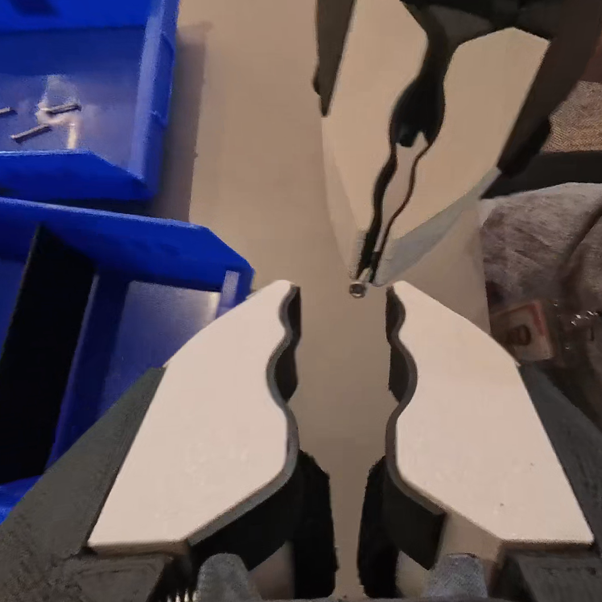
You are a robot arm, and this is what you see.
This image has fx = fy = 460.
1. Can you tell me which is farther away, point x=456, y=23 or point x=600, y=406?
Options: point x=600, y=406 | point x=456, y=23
point x=600, y=406
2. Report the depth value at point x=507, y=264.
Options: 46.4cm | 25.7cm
46.4cm
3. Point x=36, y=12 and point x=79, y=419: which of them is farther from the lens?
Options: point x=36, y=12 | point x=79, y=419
point x=36, y=12
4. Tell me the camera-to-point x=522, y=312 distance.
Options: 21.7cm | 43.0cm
43.0cm
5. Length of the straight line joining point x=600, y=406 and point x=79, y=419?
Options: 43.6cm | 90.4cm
43.6cm
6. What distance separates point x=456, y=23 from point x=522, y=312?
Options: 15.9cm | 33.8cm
33.8cm
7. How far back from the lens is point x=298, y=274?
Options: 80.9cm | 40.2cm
40.2cm
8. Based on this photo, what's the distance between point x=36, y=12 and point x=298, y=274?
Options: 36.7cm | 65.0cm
36.7cm
